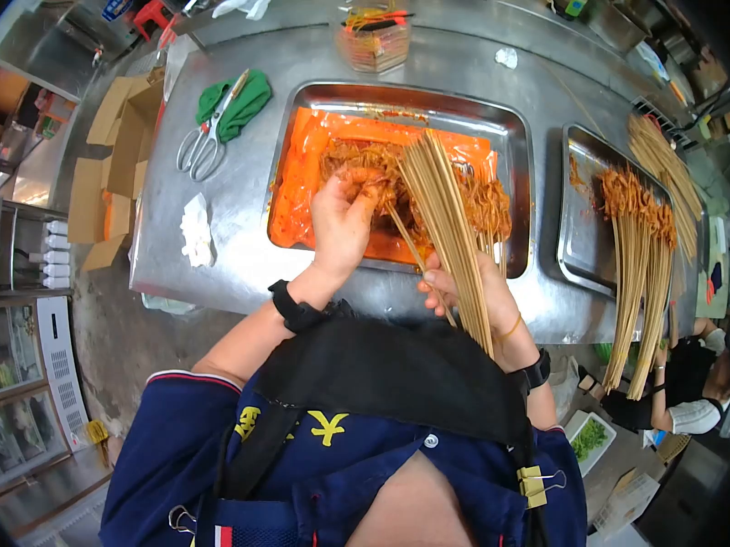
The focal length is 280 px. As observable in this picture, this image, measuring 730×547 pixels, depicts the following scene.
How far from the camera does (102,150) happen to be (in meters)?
1.10

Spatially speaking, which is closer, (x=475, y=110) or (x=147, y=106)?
(x=475, y=110)

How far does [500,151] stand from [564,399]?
103.9 centimetres

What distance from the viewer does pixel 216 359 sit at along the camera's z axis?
277 millimetres

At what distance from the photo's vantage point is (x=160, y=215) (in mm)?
424

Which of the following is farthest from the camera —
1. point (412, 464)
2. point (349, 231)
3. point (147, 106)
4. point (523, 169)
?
point (147, 106)

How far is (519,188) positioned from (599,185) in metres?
0.23

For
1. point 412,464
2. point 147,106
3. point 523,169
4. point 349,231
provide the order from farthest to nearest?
point 147,106 → point 523,169 → point 349,231 → point 412,464

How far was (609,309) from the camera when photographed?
37.6 cm

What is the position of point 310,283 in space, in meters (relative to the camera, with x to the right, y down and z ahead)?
(-0.055, 0.010, 0.281)

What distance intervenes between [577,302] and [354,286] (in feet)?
1.28

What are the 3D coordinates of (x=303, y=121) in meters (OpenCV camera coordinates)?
(-0.093, -0.240, 0.390)

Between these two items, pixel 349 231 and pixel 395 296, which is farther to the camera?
pixel 395 296

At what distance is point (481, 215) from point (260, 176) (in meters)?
0.34

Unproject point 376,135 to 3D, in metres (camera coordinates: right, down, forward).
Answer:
(0.020, -0.215, 0.403)

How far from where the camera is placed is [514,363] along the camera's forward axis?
0.27 m

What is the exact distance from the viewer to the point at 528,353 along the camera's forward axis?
0.26 meters

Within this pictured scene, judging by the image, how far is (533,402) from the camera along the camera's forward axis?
263mm

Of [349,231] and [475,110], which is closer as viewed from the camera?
[349,231]

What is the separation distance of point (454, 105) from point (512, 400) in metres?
0.43

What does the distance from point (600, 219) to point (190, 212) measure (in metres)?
0.75

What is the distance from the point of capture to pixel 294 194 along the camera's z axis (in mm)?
396

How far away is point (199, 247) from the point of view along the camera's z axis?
0.41 m
